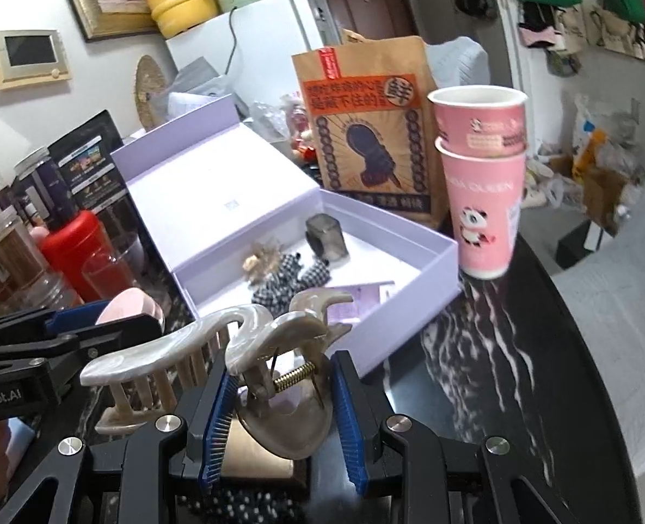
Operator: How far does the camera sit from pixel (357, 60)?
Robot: 0.31 m.
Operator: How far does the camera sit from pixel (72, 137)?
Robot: 0.40 m.
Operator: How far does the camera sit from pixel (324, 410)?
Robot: 0.11 m.
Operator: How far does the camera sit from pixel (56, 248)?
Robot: 0.34 m.
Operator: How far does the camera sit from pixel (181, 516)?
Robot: 0.19 m.
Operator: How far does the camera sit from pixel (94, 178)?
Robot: 0.44 m.
